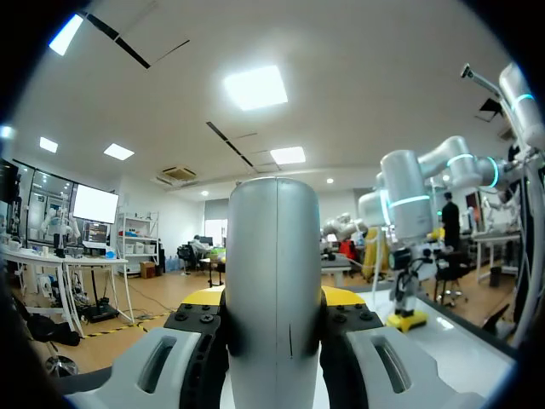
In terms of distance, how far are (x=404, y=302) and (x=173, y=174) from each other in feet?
15.179

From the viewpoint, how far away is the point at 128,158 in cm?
270.1

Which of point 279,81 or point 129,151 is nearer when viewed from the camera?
point 279,81

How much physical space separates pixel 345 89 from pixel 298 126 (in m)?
0.966

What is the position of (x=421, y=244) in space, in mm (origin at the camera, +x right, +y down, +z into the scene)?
(299, 70, 279)

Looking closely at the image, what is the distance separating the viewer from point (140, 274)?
10.750ft

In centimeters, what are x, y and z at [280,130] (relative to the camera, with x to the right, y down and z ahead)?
(5.7, -124.2, 259.9)

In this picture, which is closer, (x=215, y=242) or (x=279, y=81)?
(x=279, y=81)

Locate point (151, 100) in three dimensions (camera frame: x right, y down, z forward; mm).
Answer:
(-1588, -1402, 1533)

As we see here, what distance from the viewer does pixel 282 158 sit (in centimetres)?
348.1

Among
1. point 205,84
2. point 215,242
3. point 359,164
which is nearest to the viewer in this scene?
point 205,84

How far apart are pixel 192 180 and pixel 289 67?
377.3 cm

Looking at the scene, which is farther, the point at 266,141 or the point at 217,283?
the point at 217,283

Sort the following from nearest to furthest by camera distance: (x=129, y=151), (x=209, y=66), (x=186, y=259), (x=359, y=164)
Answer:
(x=209, y=66)
(x=129, y=151)
(x=359, y=164)
(x=186, y=259)

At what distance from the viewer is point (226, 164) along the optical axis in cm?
367.0

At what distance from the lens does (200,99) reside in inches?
69.02

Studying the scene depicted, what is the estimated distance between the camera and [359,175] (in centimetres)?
413.7

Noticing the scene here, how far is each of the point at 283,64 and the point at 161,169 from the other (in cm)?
350.1

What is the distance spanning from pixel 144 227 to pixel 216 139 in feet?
10.710

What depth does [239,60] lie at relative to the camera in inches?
50.72

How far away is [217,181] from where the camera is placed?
14.513 feet

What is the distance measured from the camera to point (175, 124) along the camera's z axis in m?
2.141

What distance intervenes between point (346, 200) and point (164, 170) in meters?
4.768
